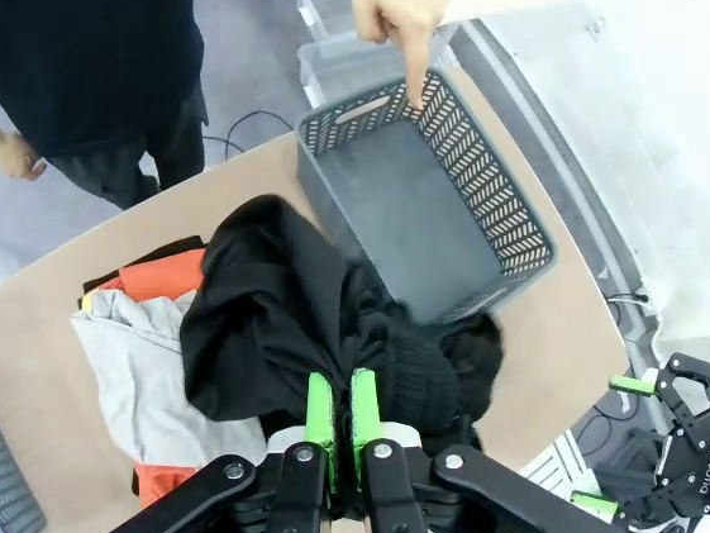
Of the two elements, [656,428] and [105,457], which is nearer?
[105,457]

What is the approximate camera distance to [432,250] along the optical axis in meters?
0.636

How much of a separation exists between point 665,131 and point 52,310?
1.766 metres

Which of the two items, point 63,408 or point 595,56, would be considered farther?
point 595,56

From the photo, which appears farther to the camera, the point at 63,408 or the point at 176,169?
the point at 176,169

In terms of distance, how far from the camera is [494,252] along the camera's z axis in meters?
0.656

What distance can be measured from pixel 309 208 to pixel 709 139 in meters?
1.383

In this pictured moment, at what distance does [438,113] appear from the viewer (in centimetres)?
60.9

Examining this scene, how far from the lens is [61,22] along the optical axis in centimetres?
37.5

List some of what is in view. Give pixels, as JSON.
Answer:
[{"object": "black cloth", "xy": [280, 319]}]

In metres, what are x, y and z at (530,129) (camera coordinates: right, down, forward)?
(0.760, -0.583, 1.812)

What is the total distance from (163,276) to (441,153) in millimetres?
425

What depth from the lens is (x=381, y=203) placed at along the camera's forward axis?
63.3 cm

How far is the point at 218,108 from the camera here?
1559mm

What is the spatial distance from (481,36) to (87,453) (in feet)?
6.878

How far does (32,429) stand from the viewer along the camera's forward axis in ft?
1.558

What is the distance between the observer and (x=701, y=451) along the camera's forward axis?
23.5 centimetres

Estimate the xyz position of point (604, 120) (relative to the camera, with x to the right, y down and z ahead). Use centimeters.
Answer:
(96.8, -55.6, 152.7)
